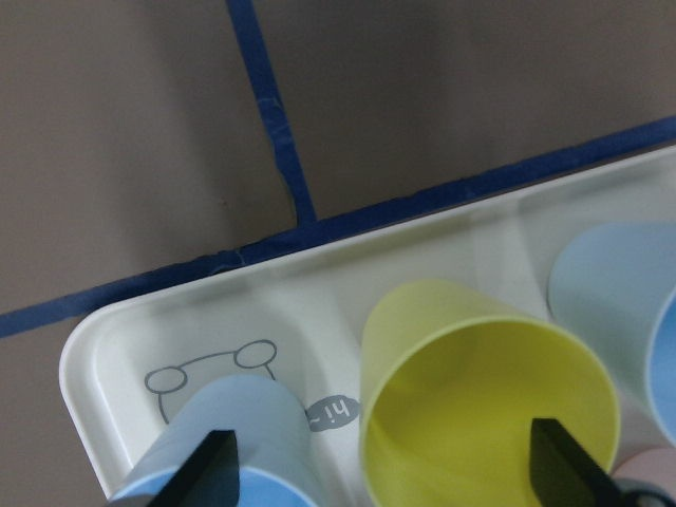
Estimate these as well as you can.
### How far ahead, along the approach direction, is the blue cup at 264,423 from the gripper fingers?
1.2 centimetres

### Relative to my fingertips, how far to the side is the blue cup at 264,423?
3.9 centimetres to the left

